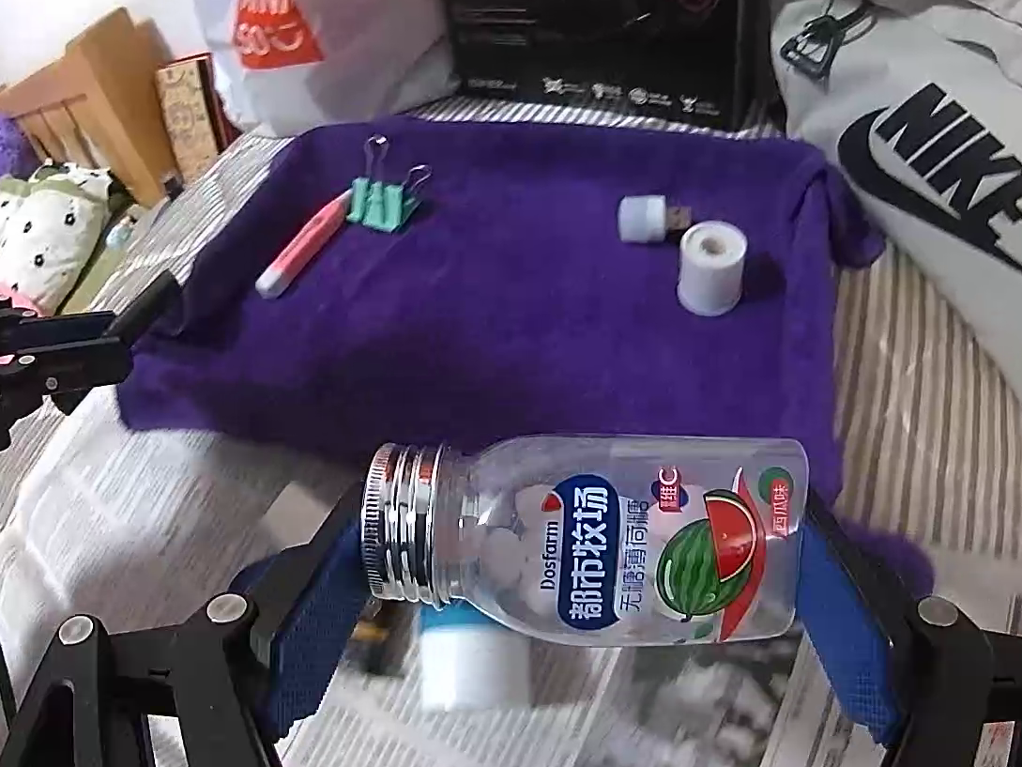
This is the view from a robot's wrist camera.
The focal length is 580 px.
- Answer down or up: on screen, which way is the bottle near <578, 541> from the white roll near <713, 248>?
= down
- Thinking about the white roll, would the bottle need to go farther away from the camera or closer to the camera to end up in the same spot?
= farther
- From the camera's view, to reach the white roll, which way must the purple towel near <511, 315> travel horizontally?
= right
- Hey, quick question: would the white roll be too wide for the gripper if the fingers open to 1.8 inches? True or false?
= false
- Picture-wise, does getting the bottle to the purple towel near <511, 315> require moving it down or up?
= up
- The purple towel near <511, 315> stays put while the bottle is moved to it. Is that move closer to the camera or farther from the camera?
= farther
